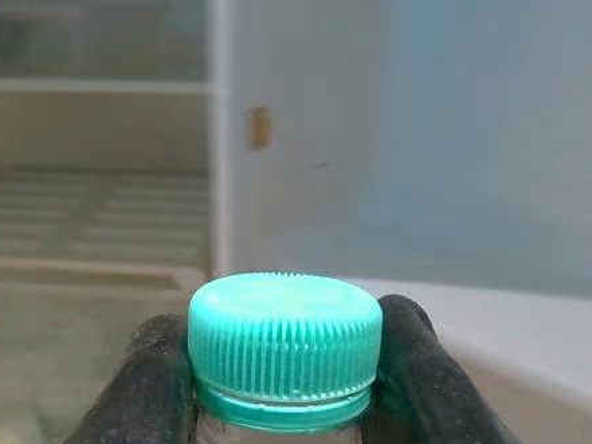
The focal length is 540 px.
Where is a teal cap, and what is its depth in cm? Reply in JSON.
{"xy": [281, 342], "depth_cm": 7.2}
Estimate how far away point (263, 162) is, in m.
0.194
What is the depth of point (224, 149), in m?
0.183
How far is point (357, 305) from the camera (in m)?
0.077
